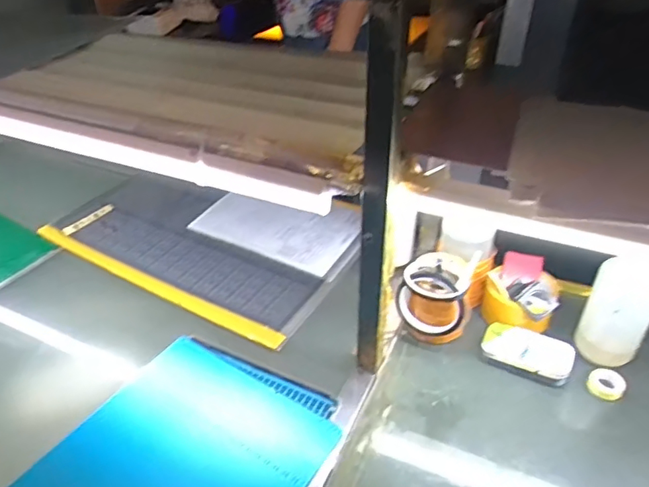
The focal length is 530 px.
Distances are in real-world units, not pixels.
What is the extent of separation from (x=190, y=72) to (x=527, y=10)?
3.658 ft

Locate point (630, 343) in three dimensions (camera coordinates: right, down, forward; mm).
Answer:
(402, 132, 727)

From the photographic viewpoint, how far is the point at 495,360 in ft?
2.474

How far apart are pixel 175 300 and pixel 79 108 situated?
13.22 inches

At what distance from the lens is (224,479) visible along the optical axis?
62.2 centimetres

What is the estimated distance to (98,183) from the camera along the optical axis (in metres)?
1.230

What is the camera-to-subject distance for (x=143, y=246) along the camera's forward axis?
38.32 inches

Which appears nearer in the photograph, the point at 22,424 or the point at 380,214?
the point at 380,214

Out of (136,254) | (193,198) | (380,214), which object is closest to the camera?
(380,214)

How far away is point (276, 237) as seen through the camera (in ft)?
3.328

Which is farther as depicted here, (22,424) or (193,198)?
(193,198)

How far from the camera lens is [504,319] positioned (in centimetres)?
80.6

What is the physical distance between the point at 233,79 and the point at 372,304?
42.5cm

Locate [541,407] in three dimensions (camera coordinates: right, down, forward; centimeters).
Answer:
(29.6, 22.5, 74.5)

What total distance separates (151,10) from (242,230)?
1.734 metres

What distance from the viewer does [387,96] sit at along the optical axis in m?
0.492

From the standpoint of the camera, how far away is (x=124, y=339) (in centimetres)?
110.1

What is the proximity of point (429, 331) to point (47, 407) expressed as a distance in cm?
59.8

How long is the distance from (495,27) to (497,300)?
1170 millimetres

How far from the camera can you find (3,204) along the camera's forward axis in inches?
48.49

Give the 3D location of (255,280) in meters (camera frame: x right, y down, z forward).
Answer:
(-0.119, 0.064, 0.903)

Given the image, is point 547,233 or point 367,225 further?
point 547,233

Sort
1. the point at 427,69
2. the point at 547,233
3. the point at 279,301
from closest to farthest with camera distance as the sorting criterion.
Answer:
the point at 547,233 → the point at 427,69 → the point at 279,301
